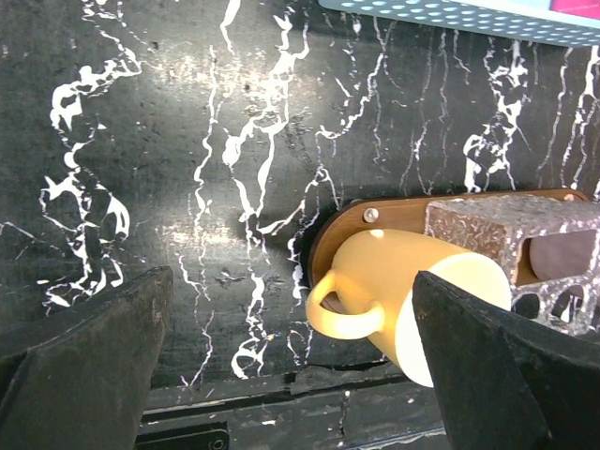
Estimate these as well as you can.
Now find how far pixel <276, 157> is from pixel <191, 361>. In millimetres, please. Roughly is fine. Answer in a sentence.
Answer: Taking depth into account, pixel <191, 361> and pixel <276, 157> are 170 mm apart.
Estimate the distance between the camera and pixel <560, 276>. In millimetres, please. Roughly is fine. Answer in a sentence.
Answer: The estimated depth of pixel <560, 276> from the camera is 351 mm.
Would you say pixel <6, 146> or pixel <276, 157> is farther from the camera? Answer in a sentence.
Answer: Of pixel <6, 146> and pixel <276, 157>, the one with the larger depth is pixel <276, 157>.
I need the depth offset of pixel <580, 125> relative to pixel <105, 128>, please. In millimetres, please. Roughly is fine. Answer in a sentence.
Answer: Behind pixel <105, 128>, at a greater camera distance, sits pixel <580, 125>, by 151 mm.
what is distance of pixel <191, 361> to the camera
In millimetres, please. Roughly is fine. Answer in a sentence.
Answer: Pixel <191, 361> sits 313 mm from the camera.
Say the depth of pixel <256, 86>. In millimetres, please. Roughly is fine. Answer in a sentence.
Answer: The camera sees pixel <256, 86> at a depth of 285 mm.
How far is pixel <580, 125> away from pixel <6, 146>? In millimetres, please. Roughly is fine. Answer in a sentence.
Answer: Measured point to point, pixel <580, 125> and pixel <6, 146> are 493 mm apart.
What's the length of the vector from pixel <256, 86> to pixel <560, 276>? In millimetres, please. Roughly is fine. Answer in a sentence.
Answer: The vector from pixel <256, 86> to pixel <560, 276> has a length of 302 mm.
